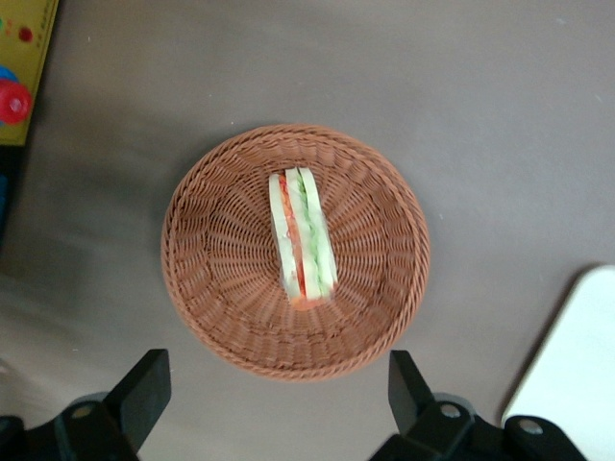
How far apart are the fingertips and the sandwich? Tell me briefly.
Something like 21.2 cm.
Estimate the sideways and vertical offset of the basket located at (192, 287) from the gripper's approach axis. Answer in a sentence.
Go 12.5 cm left and 5.5 cm down.
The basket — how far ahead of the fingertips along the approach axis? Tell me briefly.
About 27.1 cm.
